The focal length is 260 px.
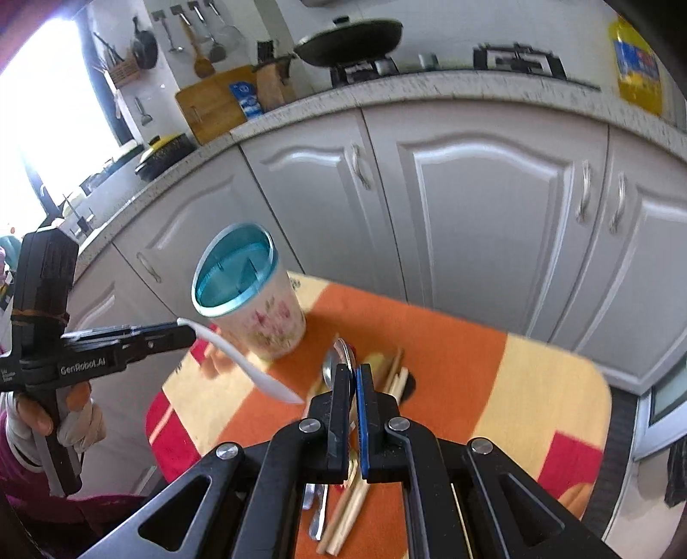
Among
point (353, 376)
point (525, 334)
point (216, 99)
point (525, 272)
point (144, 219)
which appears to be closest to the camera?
point (353, 376)

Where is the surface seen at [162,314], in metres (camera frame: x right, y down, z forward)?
(-0.526, 0.026, 0.630)

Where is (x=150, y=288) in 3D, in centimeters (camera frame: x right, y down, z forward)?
(-53.4, -4.5, 58.3)

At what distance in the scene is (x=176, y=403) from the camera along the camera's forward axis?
33.6 centimetres

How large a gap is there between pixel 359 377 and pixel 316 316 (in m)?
0.265

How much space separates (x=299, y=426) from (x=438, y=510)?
0.164 ft

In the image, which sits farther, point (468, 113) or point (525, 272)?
point (525, 272)

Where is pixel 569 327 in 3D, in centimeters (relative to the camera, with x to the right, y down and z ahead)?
(54.2, 5.5, 47.2)

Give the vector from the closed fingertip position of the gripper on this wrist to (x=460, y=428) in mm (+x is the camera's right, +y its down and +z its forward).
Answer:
(108, 81, 88)

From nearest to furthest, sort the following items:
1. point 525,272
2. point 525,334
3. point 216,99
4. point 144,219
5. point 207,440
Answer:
1. point 207,440
2. point 525,272
3. point 144,219
4. point 525,334
5. point 216,99

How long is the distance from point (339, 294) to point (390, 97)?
34.3 cm

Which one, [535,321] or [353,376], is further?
[535,321]

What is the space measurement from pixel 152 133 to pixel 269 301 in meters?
1.193

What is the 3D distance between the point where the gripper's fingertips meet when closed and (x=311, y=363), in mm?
197

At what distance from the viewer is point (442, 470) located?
2.23 inches

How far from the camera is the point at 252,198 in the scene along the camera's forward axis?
2.527ft

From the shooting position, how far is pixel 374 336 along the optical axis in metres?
0.319

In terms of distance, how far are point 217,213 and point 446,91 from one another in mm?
676

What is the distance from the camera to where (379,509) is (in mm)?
187

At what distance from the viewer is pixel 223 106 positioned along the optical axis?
74.7 centimetres

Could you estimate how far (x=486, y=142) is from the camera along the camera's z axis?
0.327m

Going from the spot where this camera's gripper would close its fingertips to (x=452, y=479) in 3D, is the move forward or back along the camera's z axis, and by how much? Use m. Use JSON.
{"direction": "back", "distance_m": 0.066}

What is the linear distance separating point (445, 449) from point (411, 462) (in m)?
0.016

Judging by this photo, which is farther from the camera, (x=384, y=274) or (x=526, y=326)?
(x=384, y=274)

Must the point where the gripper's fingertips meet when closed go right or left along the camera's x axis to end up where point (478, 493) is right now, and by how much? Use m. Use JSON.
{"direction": "right", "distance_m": 0.033}

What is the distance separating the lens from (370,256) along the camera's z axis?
744 millimetres

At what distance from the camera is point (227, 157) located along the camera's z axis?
25.34 inches
